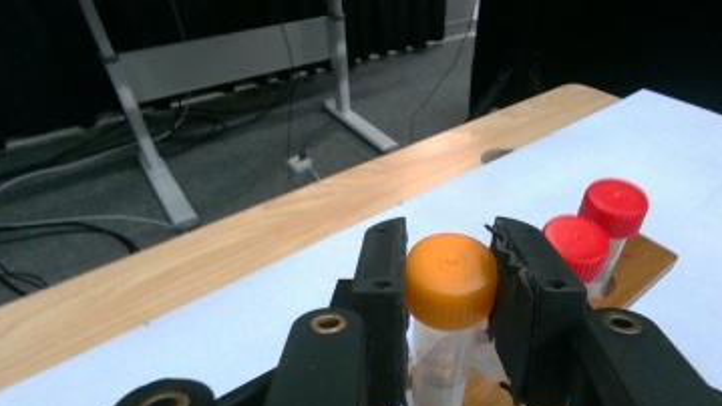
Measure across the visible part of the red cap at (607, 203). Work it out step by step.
Physical size ≈ 2.1 cm
Edges: (585, 193), (643, 221)
Apparent size = √((643 - 585)² + (221 - 193)²) = 64 px
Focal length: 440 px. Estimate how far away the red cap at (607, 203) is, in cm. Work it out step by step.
Depth = focal length · physical size / apparent size = 440 · 2.1 / 64 = 14.4 cm
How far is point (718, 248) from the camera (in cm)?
32.9
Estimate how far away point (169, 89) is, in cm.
142.2
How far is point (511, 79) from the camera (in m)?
1.471
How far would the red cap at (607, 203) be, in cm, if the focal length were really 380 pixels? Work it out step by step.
Depth = focal length · physical size / apparent size = 380 · 2.1 / 64 = 12.5 cm
